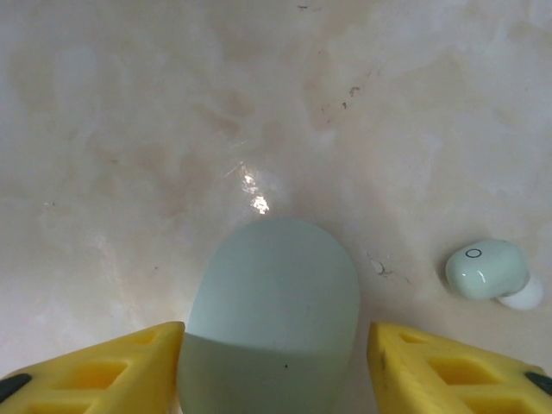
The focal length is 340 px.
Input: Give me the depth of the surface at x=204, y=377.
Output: around 8.0 centimetres
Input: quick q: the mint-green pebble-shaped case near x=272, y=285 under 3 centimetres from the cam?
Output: nope
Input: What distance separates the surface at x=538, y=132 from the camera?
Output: around 11.0 centimetres
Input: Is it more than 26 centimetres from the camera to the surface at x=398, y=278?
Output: nope
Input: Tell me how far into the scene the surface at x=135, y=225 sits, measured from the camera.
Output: around 10.8 centimetres
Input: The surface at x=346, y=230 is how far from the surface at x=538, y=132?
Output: around 7.2 centimetres
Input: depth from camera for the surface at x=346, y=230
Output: around 10.8 centimetres
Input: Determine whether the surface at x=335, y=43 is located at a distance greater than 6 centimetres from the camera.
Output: yep
